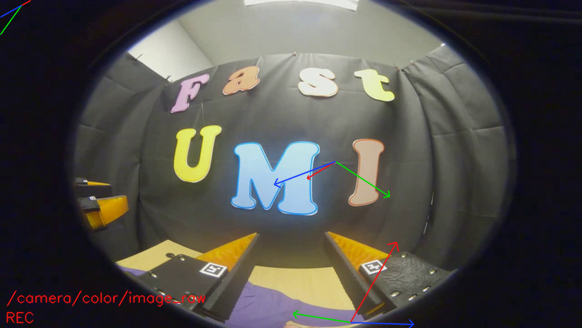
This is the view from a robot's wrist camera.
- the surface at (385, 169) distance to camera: 20 inches
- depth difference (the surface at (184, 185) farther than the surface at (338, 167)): 3 inches
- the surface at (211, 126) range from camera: 23 inches
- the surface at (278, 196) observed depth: 21 inches
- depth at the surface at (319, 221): 21 inches
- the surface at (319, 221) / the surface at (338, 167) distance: 9 inches
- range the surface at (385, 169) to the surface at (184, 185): 36 inches
